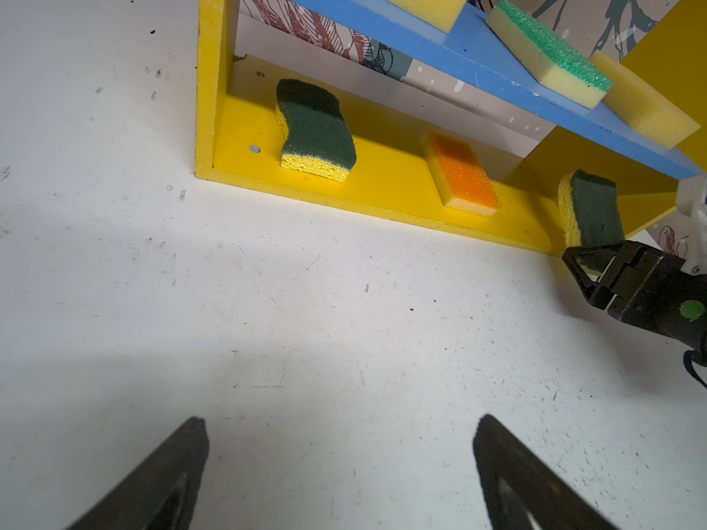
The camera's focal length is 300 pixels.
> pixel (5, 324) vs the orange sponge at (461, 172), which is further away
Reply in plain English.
Seen from the camera, of pixel (5, 324) and the orange sponge at (461, 172) the further one is the orange sponge at (461, 172).
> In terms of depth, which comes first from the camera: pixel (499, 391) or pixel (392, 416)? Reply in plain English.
When pixel (499, 391) and pixel (392, 416) are compared by distance to the camera, the closer is pixel (392, 416).
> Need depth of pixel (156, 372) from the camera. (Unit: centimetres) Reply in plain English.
The distance between the lens and pixel (156, 372) is 15.6 cm.
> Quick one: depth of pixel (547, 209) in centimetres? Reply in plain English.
Pixel (547, 209) has a depth from the camera of 45.4 cm.
